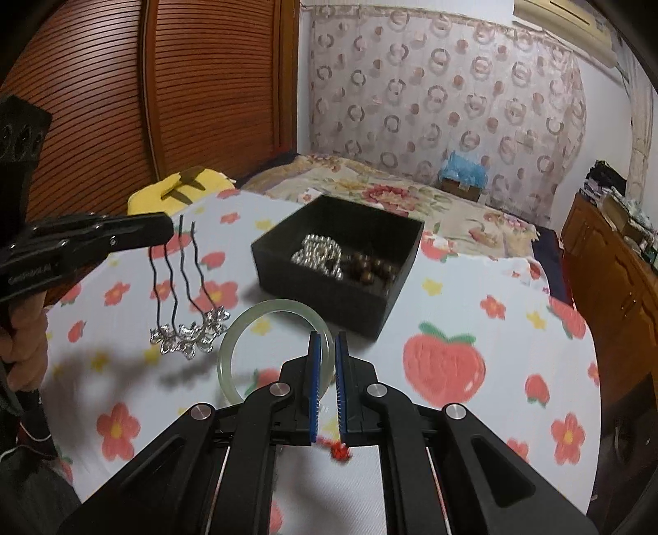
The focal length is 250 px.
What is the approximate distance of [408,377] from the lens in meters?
0.184

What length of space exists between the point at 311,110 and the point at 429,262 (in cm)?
224.7

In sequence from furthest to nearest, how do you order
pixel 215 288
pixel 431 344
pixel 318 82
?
pixel 318 82 → pixel 215 288 → pixel 431 344

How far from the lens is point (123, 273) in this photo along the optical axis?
270 millimetres

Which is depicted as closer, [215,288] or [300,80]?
[215,288]

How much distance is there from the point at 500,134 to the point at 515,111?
0.249m

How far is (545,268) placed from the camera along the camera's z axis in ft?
2.400

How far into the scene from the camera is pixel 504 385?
169 mm

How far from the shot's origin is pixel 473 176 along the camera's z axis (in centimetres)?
157.0

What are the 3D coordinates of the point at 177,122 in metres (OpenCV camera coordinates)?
(-0.558, -0.578, 0.687)

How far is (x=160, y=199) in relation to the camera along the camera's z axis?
0.563 meters

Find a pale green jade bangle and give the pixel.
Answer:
(246, 329)

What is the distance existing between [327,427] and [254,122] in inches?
50.60

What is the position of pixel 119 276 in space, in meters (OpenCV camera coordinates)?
(-0.290, -0.001, 0.264)

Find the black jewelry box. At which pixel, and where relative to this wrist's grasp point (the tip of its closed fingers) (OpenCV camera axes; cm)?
[329,288], offset (0.0, -2.8, 6.7)

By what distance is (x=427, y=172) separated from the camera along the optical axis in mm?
1829

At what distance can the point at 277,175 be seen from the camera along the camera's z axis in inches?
43.39

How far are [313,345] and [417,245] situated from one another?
167 millimetres

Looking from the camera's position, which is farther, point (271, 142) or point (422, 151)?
point (422, 151)
